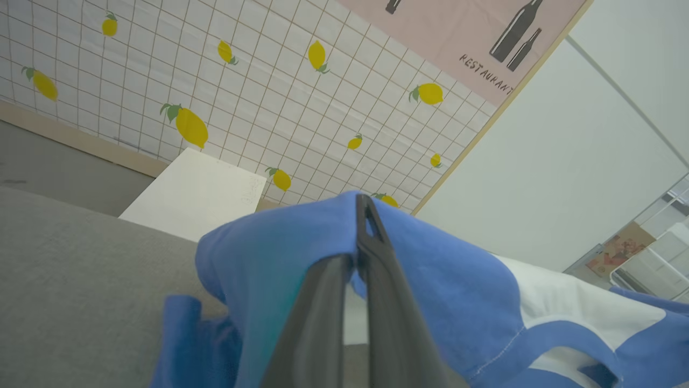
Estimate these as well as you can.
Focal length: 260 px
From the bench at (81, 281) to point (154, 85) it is 56.5cm.
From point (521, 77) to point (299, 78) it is 54.6cm.
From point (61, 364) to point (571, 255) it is 181.3cm.
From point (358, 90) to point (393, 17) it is 16.7cm.
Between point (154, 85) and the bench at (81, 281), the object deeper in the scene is point (154, 85).
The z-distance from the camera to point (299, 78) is 61.6cm.
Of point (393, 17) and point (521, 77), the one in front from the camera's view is point (393, 17).
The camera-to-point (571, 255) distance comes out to 132.8cm.
